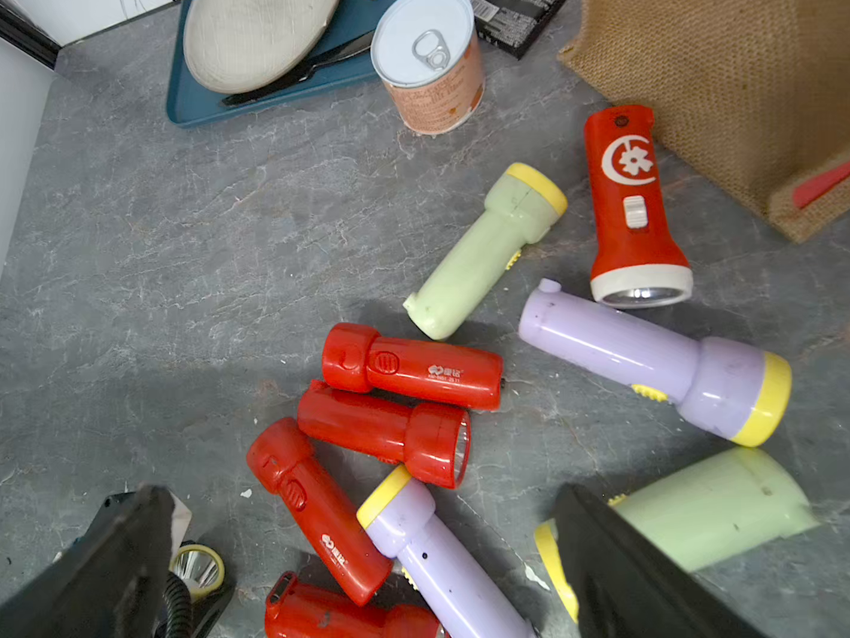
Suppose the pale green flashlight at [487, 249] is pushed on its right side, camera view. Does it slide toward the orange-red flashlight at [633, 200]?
no
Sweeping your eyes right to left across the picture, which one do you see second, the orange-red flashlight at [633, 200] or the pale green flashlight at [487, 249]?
the pale green flashlight
